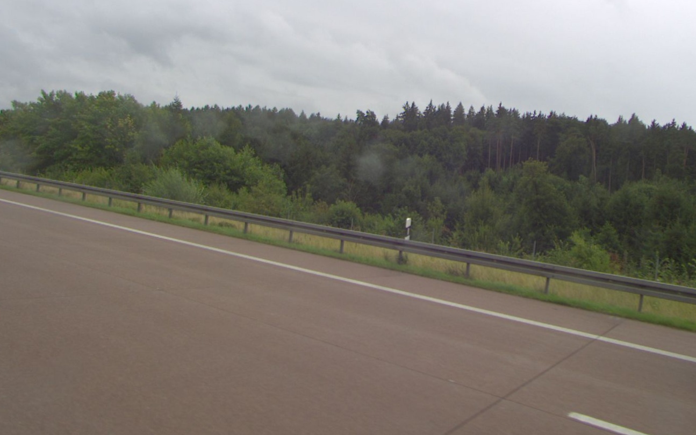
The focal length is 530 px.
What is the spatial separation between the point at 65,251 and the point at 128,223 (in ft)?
24.7

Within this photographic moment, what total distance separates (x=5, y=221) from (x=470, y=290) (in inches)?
437

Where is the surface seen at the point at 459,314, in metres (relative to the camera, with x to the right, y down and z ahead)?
(1.78, 1.49, 8.31)

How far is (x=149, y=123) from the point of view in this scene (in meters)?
72.2

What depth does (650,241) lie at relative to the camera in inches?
2557

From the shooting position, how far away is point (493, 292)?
11.4 metres

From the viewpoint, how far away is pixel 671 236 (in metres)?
58.8

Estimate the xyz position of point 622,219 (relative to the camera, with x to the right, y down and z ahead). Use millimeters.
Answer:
(40105, 336, 73499)

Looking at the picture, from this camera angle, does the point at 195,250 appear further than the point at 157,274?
Yes

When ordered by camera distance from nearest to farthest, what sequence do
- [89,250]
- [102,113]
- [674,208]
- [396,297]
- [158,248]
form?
[396,297] → [89,250] → [158,248] → [674,208] → [102,113]

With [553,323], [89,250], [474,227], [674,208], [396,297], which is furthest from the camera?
[674,208]

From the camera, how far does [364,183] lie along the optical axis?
252ft

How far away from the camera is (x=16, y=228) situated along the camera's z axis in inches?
497

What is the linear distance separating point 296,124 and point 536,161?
33038 mm

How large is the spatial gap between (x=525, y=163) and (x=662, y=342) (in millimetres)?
66882

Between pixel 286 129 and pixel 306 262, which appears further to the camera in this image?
pixel 286 129

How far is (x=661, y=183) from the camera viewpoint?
65.7 meters

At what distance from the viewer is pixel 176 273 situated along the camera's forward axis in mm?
9145

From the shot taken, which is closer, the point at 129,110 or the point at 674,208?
the point at 674,208

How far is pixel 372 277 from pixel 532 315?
3.64 metres

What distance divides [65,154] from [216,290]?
7923 cm

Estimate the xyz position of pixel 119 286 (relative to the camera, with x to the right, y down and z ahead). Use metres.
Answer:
(-3.02, 0.89, 7.53)

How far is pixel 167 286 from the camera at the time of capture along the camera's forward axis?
792 cm
